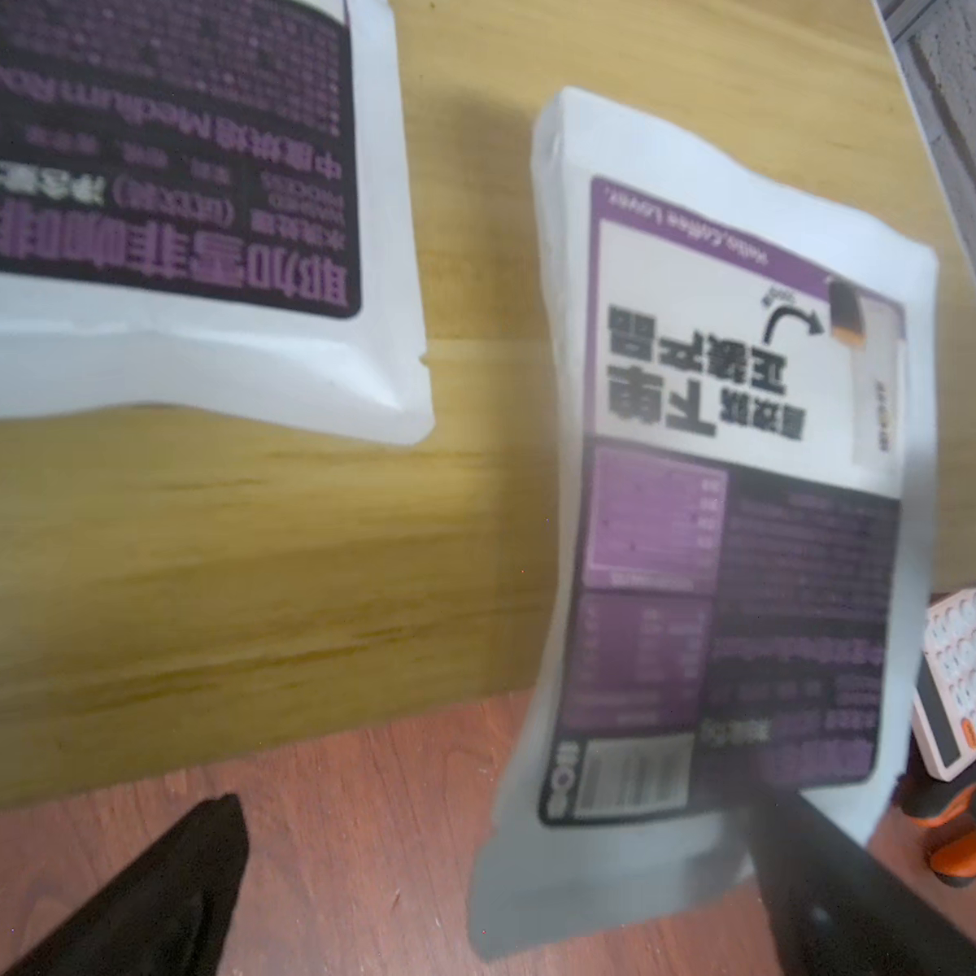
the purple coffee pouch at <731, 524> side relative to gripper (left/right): right
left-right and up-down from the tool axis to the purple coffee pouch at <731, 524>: right: 4.1 centimeters, up: 4.0 centimeters
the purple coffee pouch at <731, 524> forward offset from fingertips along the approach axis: 2.3 centimeters
